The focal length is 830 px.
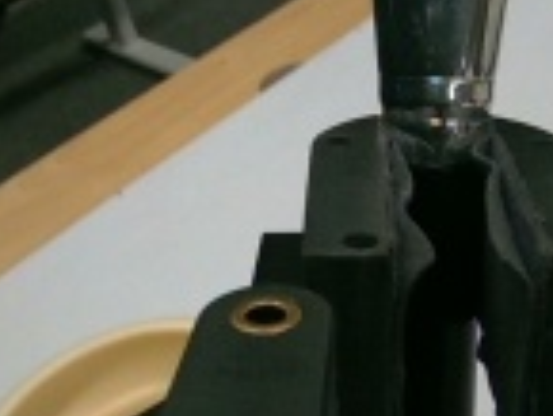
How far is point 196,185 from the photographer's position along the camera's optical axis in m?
0.455

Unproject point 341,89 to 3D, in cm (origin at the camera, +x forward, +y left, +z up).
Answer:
(50.0, -4.0, 7.1)

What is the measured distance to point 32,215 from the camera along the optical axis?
1.616ft

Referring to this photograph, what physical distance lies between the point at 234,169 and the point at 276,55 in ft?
0.507

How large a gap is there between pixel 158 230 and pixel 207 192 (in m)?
0.035

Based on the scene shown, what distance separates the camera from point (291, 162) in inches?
17.81

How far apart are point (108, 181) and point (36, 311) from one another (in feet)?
0.404

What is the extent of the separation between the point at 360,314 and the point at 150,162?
44.1 centimetres

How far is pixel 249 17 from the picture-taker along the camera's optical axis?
2125 millimetres

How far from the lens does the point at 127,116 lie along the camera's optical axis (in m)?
0.560

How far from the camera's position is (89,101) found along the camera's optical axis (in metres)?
1.962

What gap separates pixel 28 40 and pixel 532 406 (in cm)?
233.7

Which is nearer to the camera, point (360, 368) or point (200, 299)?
point (360, 368)

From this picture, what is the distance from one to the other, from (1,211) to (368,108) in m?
0.220

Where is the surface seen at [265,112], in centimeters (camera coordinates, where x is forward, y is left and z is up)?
(49.6, 0.5, 5.6)

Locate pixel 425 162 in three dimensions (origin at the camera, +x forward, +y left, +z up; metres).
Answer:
(0.093, -0.017, 0.005)

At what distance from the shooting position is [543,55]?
48.8 centimetres

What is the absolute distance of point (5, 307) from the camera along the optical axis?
40.6cm

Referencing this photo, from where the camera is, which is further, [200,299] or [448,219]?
[200,299]

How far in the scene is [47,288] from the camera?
412mm
